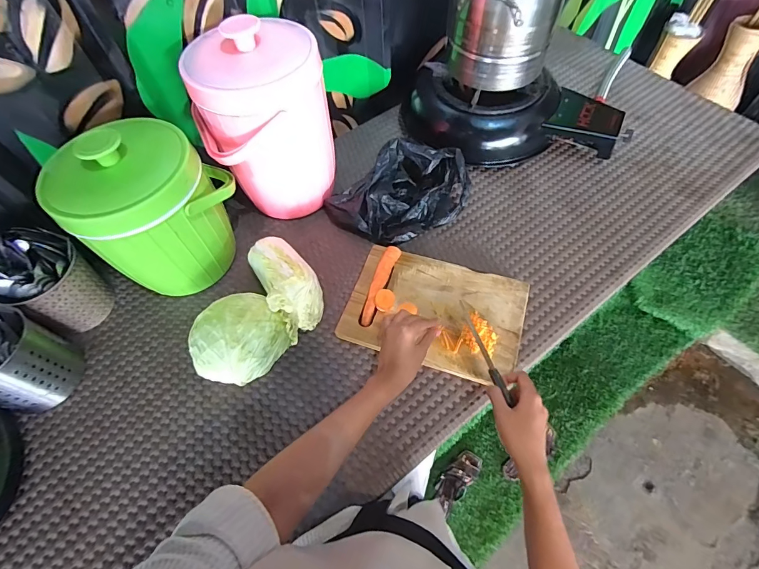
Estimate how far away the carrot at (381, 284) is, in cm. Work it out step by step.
Edge pixels: (395, 246), (360, 325)
Actual span ≈ 15.7 cm
Span in the image = √((395 - 360)² + (325 - 246)²) = 86 px
Focal length ≈ 370 px
Depth = focal length · actual span / span in the image = 370 · 15.7 / 86 = 67.5 cm
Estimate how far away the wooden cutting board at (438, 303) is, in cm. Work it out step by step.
Edge pixels: (351, 292), (520, 343)
Actual span ≈ 31.3 cm
Span in the image = √((520 - 351)² + (343 - 292)²) = 177 px
Depth = focal length · actual span / span in the image = 370 · 31.3 / 177 = 65.4 cm
